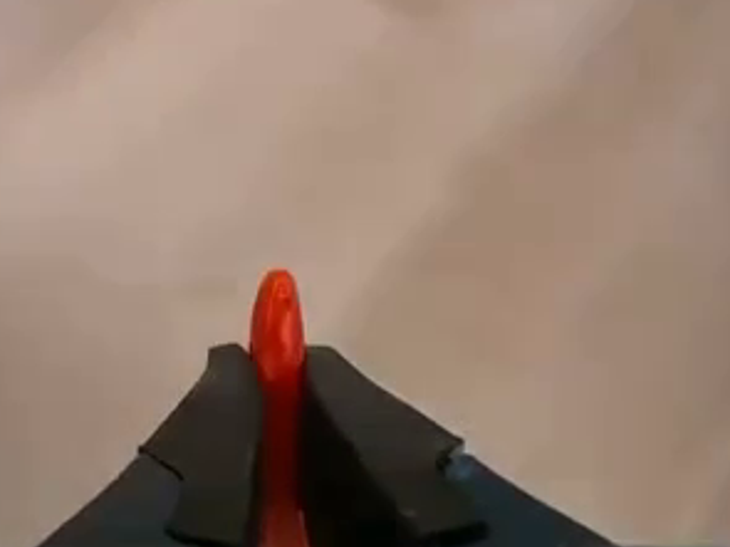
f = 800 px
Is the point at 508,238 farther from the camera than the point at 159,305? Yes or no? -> yes
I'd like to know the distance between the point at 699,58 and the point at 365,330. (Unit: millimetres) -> 179 mm
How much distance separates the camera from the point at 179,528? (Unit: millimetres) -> 60 mm
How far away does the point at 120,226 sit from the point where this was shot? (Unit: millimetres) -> 155 mm
